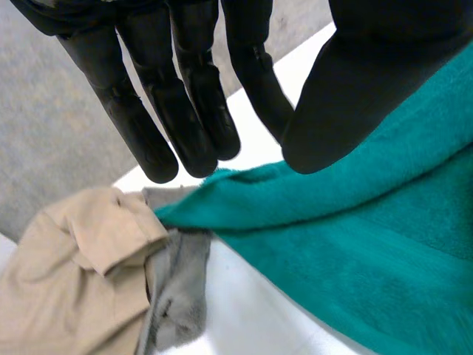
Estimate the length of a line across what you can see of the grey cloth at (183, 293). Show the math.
Physical span ≈ 5.5 cm
Endpoints: (148, 289), (204, 296)
Span in pixels = √((204 − 148)² + (296 − 289)²) = 56 px
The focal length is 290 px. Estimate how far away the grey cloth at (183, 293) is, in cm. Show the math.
Distance = focal length × physical span ÷ span in pixels = 290 × 5.5 ÷ 56 = 28.5 cm
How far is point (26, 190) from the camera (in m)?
0.589
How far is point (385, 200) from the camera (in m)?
0.290
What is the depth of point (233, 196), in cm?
32.6
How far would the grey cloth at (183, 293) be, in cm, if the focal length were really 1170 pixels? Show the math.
Distance = focal length × physical span ÷ span in pixels = 1170 × 5.5 ÷ 56 = 114.9 cm
